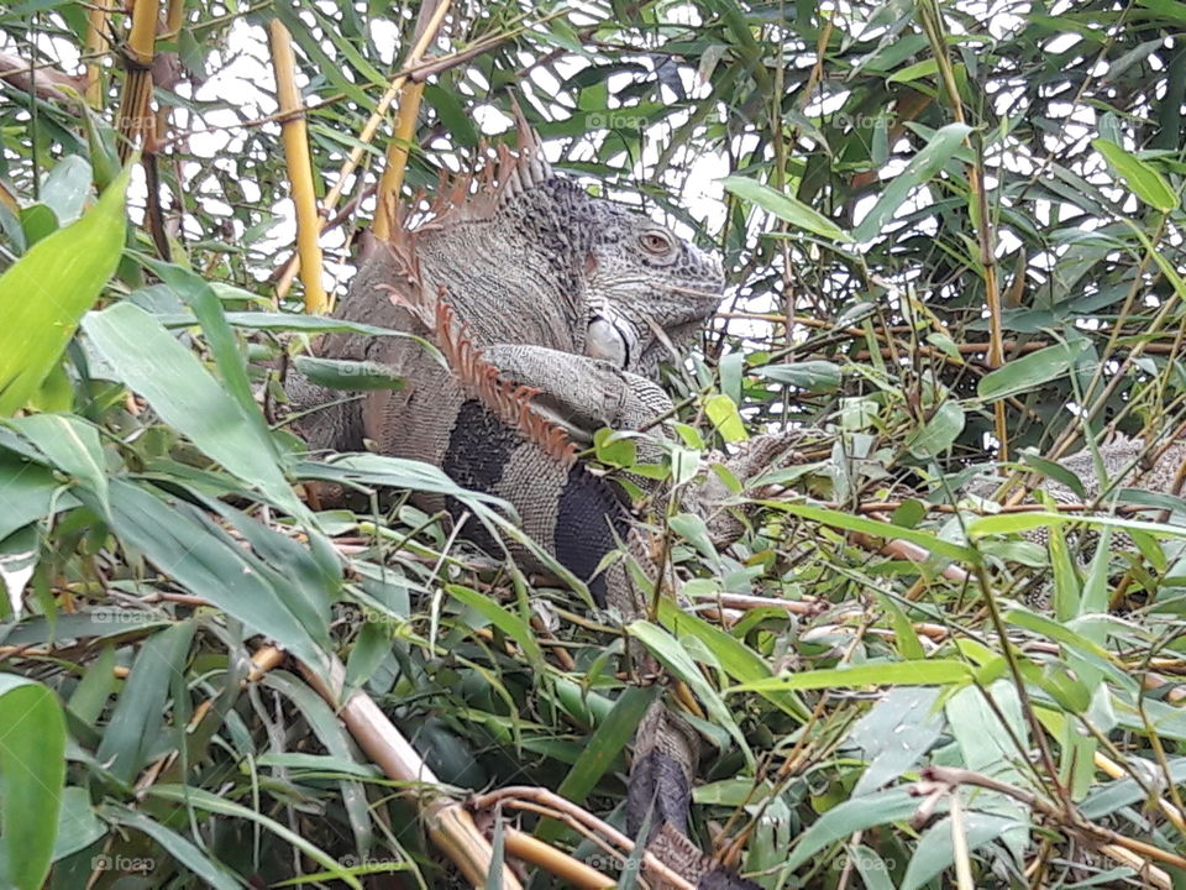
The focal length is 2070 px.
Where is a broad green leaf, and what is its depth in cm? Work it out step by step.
Pixel: (867, 676)
Edges: (729, 691), (969, 669)
Span in pixels = sqrt((969 - 729)**2 + (691 - 669)**2) = 241 px
Real span ~ 14.0 cm
Distance from the camera = focal length * real span / span in pixels = 2070 * 14.0 / 241 = 120.2 cm
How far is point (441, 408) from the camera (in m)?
1.74
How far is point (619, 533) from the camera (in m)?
1.60
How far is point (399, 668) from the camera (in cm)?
141.4
